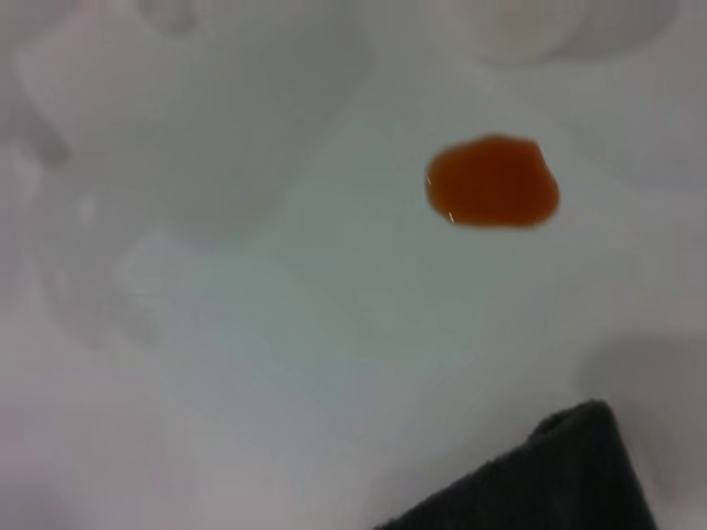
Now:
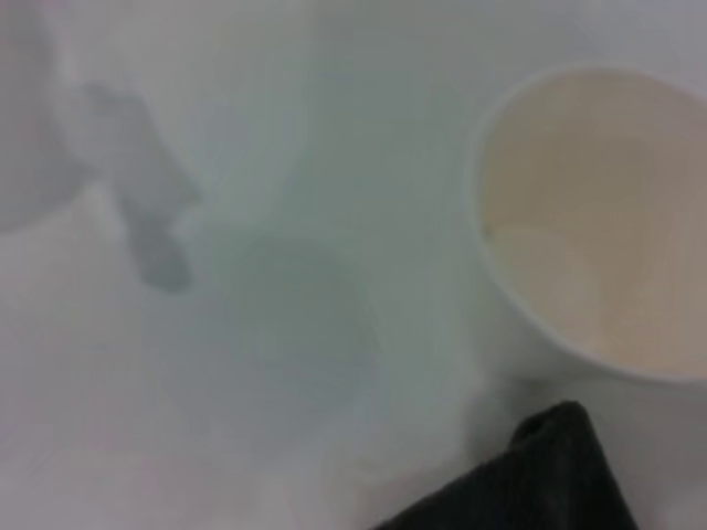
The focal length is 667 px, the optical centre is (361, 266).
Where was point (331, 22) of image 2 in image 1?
out of view
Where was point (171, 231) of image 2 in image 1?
[191, 20]
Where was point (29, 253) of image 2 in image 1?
[81, 65]
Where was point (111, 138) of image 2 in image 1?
out of view
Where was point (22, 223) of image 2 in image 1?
[70, 43]
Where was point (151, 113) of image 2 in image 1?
out of view
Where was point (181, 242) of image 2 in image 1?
[201, 27]
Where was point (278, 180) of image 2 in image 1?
out of view
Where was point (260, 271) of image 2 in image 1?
[272, 34]
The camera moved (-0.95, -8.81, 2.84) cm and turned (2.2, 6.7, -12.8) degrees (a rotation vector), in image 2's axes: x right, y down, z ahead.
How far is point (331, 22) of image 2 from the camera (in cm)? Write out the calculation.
Same point in image 1: out of view, so can't triangulate
Depth by eye ≈ 25.3 cm
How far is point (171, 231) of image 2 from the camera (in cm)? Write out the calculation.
Same point in image 1: (191, 20)
Lens distortion: small
Without the rotation = (191, 20) rotated by (-2.2, -6.7, 12.8) degrees = (167, 0)
Shift in y = 0 - 231 = -231 px
Pixels from centre = 0 - 266 = -266 px
Depth = (focal length · move down - pixels from centre · move ahead) / shift = (667 · (-8.81) - (-266) · 2.84) / (-231) = (-5876.27 - (-755.44)) / (-231) = -5120.83 / (-231) = 22.2 cm
